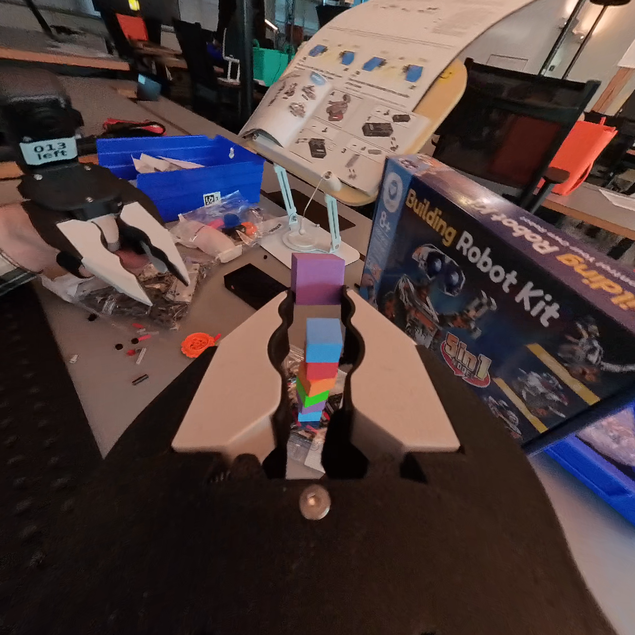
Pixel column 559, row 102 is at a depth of 895mm.
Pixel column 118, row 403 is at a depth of 293mm.
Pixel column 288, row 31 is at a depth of 4287mm.
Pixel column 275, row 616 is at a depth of 37mm.
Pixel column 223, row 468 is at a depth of 63mm.
